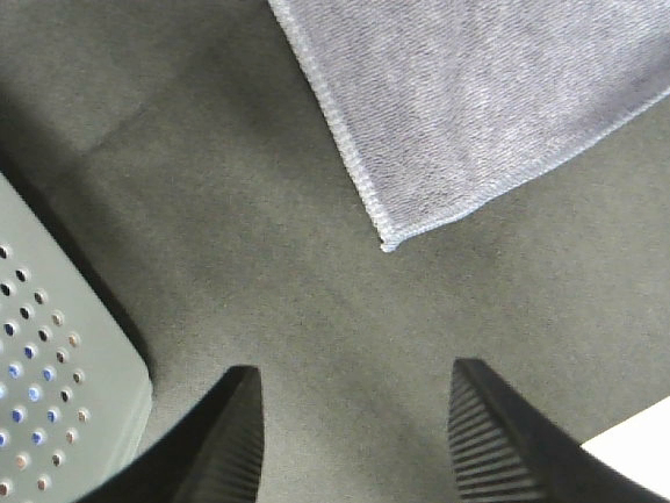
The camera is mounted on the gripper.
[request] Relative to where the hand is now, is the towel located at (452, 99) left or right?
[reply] It's right for the towel.
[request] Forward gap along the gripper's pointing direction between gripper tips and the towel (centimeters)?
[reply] Looks like 11.9 cm.
